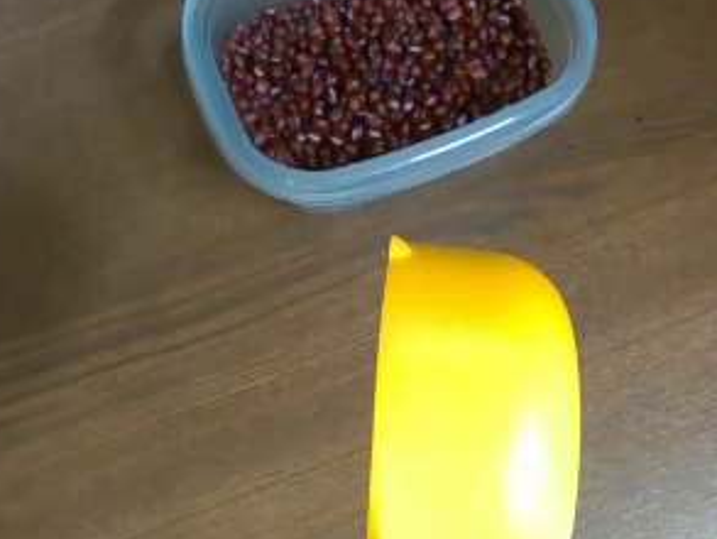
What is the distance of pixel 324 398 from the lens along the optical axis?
13.93 inches

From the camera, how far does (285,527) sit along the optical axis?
337 millimetres

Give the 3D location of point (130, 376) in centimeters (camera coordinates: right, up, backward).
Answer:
(-10.1, -4.8, -35.6)

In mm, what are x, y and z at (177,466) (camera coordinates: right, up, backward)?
(-79, -86, -345)

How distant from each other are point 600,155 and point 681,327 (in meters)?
0.092

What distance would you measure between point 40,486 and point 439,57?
0.839ft

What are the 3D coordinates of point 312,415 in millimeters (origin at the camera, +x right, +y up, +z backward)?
(-20, -65, -352)

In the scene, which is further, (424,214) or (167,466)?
(424,214)

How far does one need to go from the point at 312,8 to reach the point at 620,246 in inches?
7.07

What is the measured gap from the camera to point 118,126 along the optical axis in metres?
0.392

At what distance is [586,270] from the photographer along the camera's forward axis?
37.3 centimetres

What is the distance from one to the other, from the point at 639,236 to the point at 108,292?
0.822ft

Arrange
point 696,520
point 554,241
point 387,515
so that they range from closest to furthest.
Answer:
1. point 387,515
2. point 696,520
3. point 554,241

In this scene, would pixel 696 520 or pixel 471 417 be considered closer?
pixel 471 417

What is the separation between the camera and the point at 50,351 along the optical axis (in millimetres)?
359

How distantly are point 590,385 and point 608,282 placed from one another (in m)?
0.050

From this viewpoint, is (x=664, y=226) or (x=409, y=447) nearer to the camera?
(x=409, y=447)

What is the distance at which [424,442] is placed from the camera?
0.094m

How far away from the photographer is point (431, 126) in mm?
348

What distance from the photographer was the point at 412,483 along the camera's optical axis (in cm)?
9.4

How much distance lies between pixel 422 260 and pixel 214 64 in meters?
0.236

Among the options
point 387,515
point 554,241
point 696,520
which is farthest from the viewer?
point 554,241

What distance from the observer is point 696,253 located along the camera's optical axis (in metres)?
0.376
